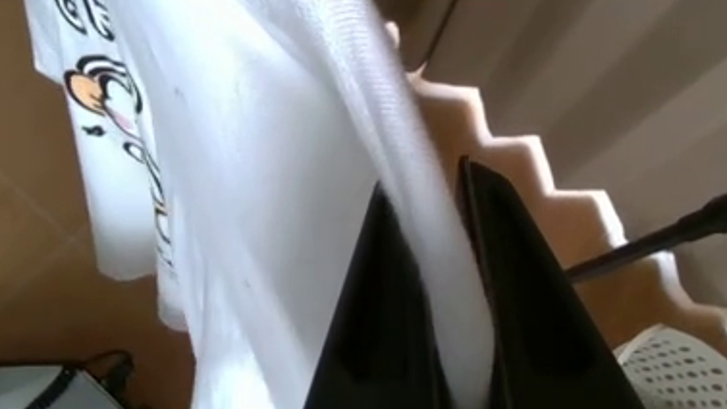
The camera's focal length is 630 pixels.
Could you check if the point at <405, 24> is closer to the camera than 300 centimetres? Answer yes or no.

yes

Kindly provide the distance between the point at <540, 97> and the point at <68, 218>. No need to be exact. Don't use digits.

ninety-seven centimetres

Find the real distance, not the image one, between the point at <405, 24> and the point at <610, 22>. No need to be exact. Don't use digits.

fifty-two centimetres

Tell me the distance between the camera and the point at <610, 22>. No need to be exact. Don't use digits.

ninety-nine centimetres

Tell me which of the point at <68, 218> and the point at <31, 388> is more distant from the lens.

the point at <68, 218>

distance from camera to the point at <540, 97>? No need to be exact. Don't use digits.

one hundred twenty-seven centimetres

